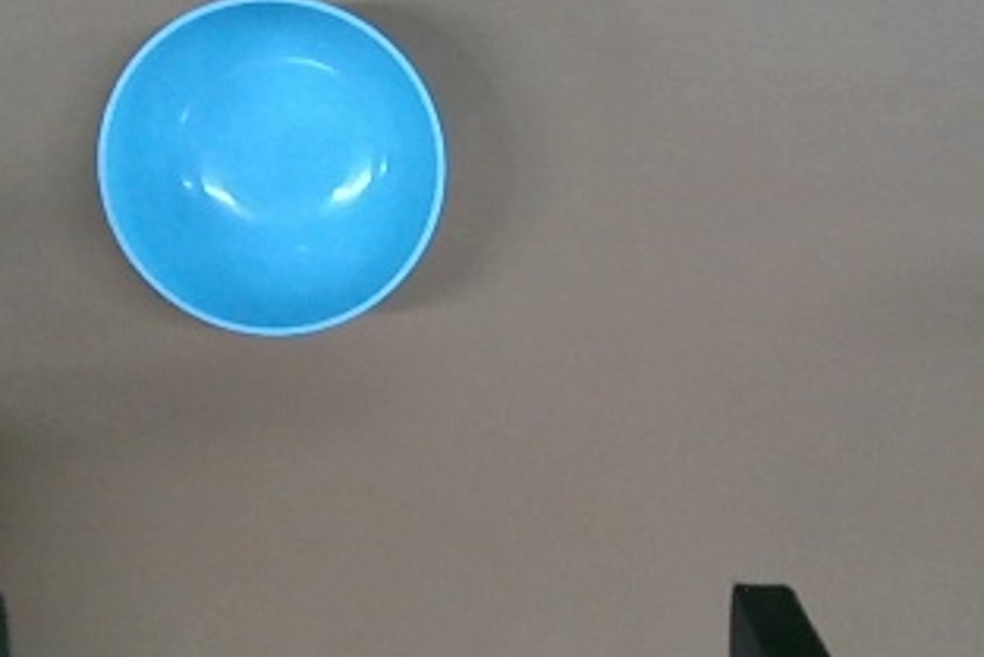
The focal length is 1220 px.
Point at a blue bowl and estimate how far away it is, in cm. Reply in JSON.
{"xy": [271, 136], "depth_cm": 51.4}
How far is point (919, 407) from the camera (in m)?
0.551
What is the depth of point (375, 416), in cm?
54.8
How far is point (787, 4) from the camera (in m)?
0.522
